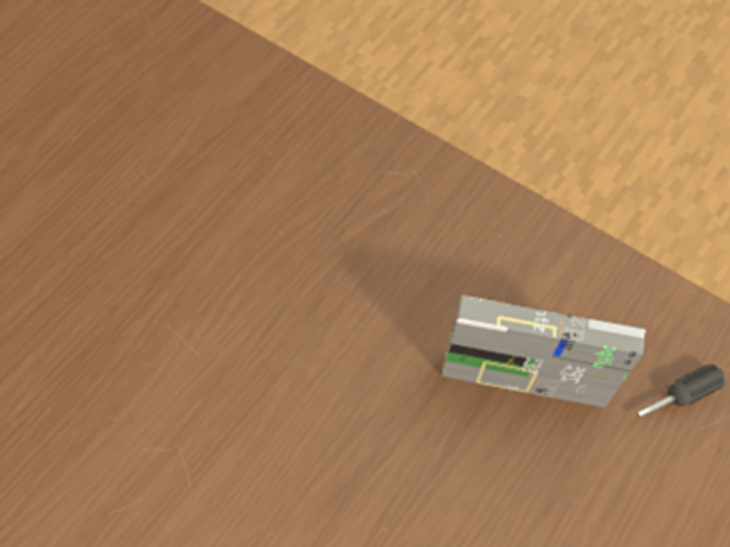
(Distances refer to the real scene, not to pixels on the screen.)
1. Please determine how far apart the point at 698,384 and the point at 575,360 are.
124 millimeters
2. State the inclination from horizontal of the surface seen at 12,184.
0 degrees
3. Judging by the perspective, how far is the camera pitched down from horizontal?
60 degrees
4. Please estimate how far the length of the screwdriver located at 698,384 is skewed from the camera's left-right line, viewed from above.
28 degrees
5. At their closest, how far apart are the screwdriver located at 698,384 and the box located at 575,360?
23 millimeters
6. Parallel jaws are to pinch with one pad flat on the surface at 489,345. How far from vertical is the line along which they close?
90 degrees
